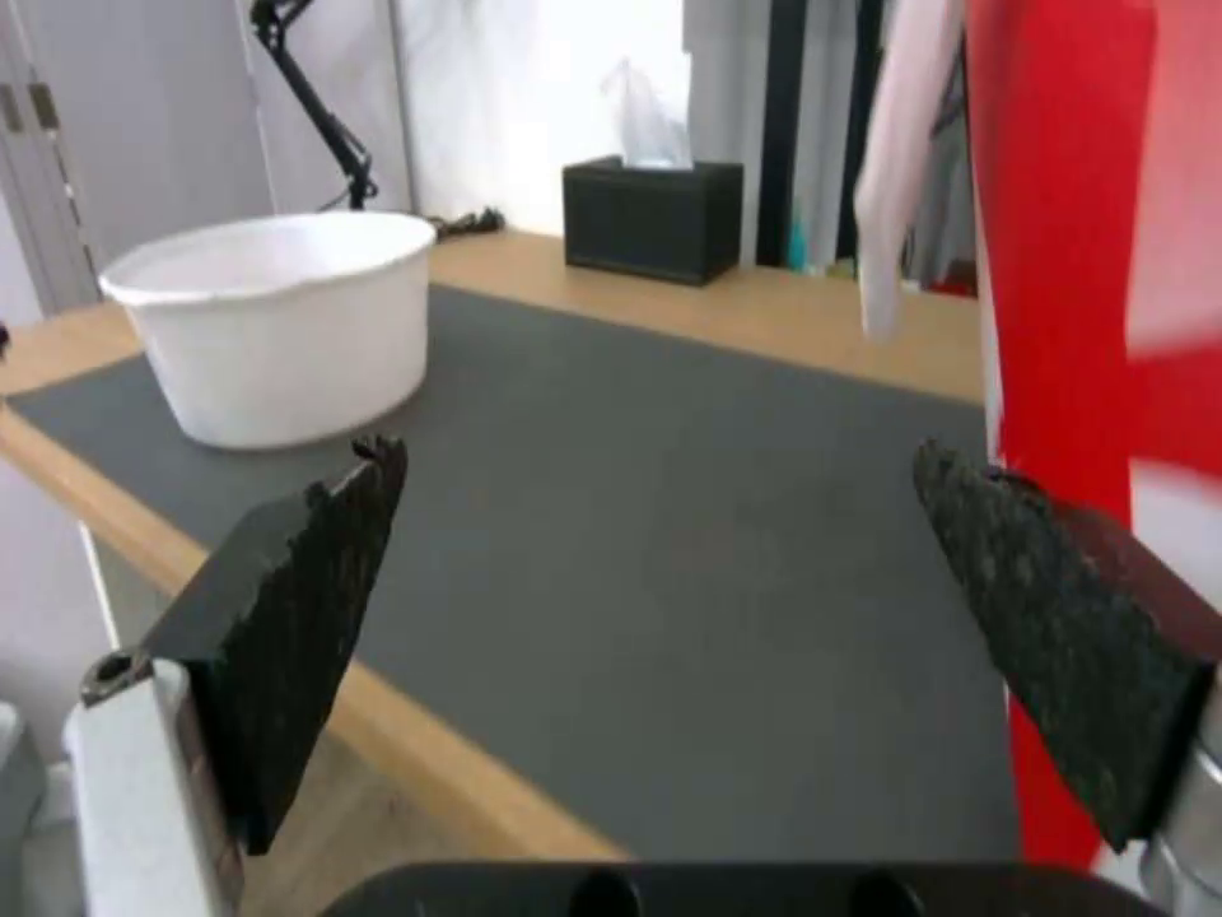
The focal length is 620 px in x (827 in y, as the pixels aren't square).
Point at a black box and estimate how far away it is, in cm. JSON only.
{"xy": [668, 224], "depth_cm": 73.0}
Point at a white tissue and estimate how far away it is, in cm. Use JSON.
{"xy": [647, 91], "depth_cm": 75.0}
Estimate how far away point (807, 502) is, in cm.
38.3
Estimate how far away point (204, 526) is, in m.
0.383
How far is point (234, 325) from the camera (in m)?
0.398
